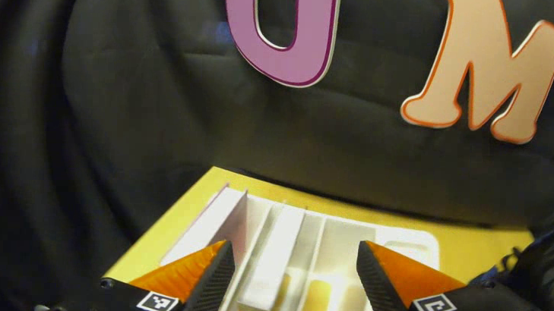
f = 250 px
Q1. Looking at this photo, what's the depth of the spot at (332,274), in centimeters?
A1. ~40.1 cm.

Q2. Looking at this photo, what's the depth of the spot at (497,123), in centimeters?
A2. ~31.6 cm.

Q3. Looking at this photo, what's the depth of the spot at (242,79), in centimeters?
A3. ~46.4 cm.

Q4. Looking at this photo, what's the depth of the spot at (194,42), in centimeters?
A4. ~43.5 cm.

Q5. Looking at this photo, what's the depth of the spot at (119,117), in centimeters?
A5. ~50.7 cm.

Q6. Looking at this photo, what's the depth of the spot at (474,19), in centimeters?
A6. ~22.3 cm.

